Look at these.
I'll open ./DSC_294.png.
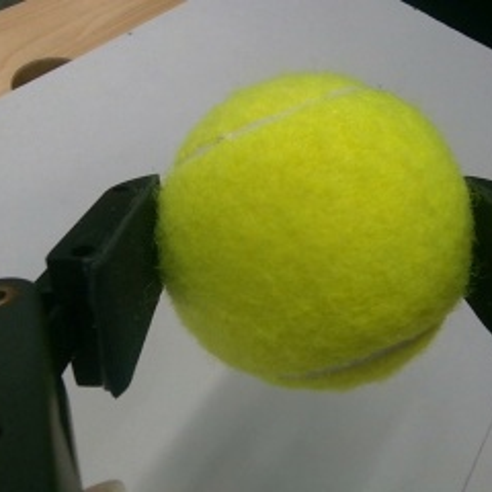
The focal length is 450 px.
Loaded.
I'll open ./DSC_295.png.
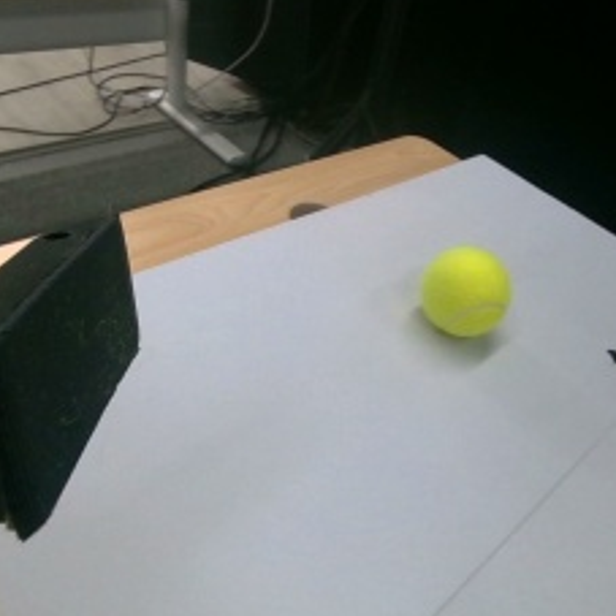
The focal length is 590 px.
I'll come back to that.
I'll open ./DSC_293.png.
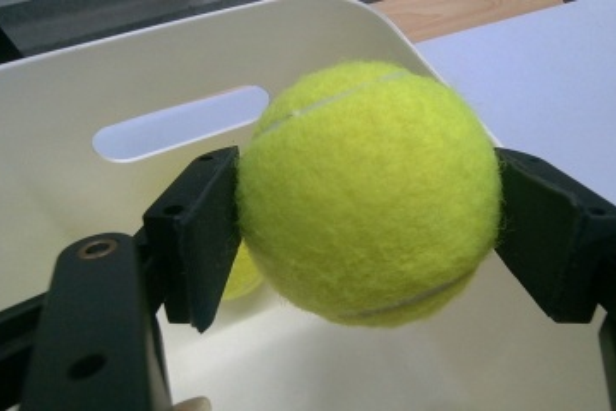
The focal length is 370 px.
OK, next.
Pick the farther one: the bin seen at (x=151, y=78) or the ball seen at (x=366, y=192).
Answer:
bin
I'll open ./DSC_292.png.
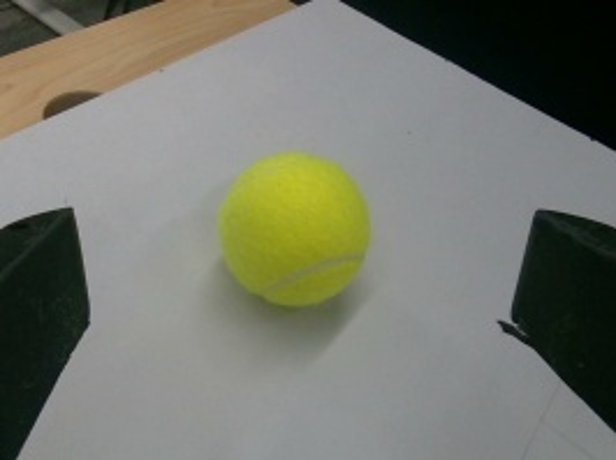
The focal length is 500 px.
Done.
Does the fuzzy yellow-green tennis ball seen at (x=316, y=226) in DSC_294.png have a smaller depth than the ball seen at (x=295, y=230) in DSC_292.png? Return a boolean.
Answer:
true
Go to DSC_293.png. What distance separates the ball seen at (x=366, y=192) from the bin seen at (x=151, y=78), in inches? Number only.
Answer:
4.7
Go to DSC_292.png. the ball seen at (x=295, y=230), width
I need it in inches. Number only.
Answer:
2.4
